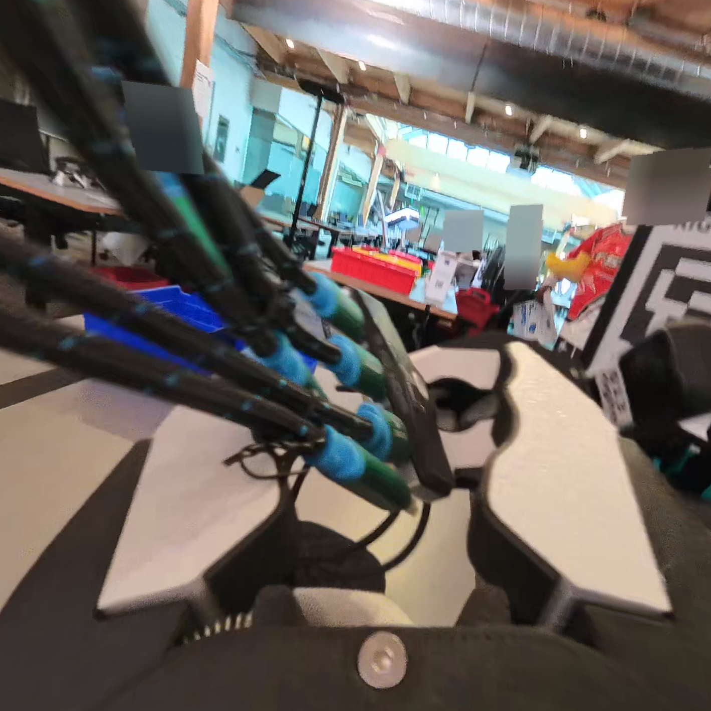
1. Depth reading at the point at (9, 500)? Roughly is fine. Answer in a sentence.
The depth of the point at (9, 500) is 0.38 m.
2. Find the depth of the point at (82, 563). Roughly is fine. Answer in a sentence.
In this image, the depth of the point at (82, 563) is roughly 0.06 m.
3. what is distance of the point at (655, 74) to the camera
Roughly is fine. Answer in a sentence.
The camera sees the point at (655, 74) at a depth of 3.11 m.
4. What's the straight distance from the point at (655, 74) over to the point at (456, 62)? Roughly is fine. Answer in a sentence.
From the point at (655, 74) to the point at (456, 62) it is 1.65 m.
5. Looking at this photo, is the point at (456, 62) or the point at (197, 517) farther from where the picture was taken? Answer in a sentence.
For the point at (456, 62) versus the point at (197, 517), the deeper object is the point at (456, 62).
